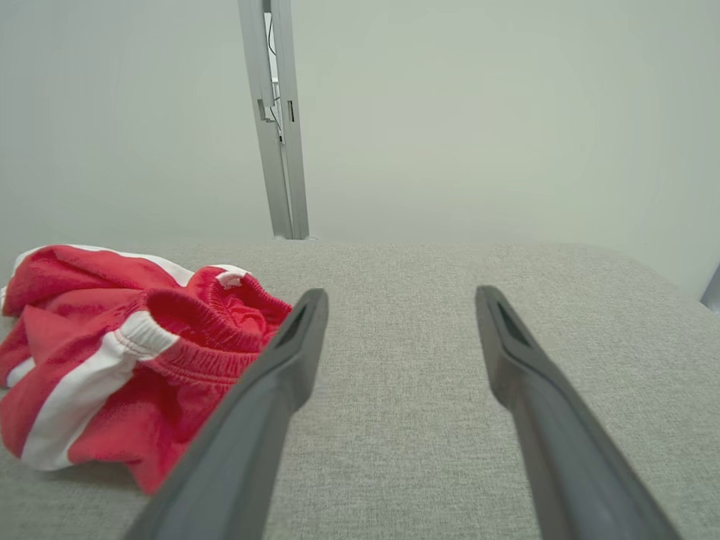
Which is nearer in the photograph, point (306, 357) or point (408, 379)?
point (306, 357)

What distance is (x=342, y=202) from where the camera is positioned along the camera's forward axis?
74.8 cm

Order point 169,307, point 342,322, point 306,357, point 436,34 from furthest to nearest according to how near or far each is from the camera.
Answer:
point 436,34 → point 342,322 → point 169,307 → point 306,357

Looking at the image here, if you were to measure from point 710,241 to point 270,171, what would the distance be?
0.939m

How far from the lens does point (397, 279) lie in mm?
378

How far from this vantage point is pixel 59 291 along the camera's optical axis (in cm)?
27.9

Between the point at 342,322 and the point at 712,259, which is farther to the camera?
the point at 712,259

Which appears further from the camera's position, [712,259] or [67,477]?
[712,259]

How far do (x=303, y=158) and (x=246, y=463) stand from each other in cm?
69.7

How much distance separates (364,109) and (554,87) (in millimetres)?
335

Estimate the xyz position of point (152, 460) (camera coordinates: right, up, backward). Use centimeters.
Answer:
(-10.2, -9.4, -18.8)

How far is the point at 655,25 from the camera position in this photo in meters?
0.557

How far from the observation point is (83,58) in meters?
0.645

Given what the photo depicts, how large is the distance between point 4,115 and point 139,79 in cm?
28.1

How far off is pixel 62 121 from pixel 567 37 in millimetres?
902

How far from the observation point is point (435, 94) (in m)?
0.638

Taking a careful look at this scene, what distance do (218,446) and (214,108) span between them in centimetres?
72.6

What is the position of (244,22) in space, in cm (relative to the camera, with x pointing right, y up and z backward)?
(-18.7, 40.1, -60.7)

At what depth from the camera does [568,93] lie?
620mm

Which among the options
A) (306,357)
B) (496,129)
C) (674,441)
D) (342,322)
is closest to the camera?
(306,357)

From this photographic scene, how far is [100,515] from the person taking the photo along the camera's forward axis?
191 mm

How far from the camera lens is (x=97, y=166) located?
740 millimetres

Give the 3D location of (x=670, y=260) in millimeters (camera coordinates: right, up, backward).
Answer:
(690, 21, -763)
